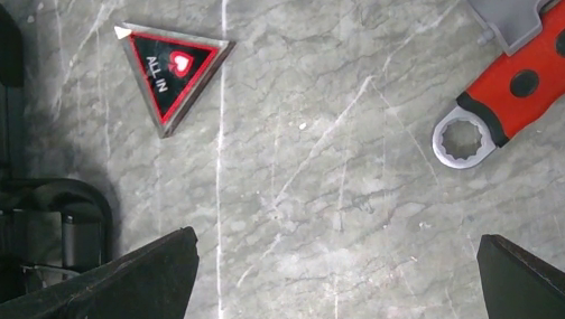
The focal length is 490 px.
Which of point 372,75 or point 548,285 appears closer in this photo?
point 548,285

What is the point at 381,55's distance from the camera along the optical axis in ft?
0.84

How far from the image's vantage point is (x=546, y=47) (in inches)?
8.44

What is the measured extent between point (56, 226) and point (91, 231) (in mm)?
44

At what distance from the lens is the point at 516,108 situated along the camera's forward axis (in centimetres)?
22.4

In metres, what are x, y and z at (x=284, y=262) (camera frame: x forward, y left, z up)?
(0.294, -0.002, -0.062)

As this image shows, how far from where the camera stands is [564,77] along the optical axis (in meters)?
0.21

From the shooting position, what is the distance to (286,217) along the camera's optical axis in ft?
0.95

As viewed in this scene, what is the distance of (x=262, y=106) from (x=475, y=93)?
0.385ft

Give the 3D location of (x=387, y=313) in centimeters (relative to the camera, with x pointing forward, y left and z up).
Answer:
(27.9, -6.2, -9.2)

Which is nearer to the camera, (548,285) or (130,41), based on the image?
(548,285)

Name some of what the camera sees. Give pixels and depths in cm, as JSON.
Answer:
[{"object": "red-handled wrench", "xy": [554, 61], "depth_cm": 21.4}]

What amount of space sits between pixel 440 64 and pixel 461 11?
0.03m

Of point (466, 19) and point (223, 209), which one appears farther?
point (223, 209)

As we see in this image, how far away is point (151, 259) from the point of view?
0.12m

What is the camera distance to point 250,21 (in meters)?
0.28

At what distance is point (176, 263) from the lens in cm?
13.7

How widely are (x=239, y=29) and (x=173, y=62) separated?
0.138 ft
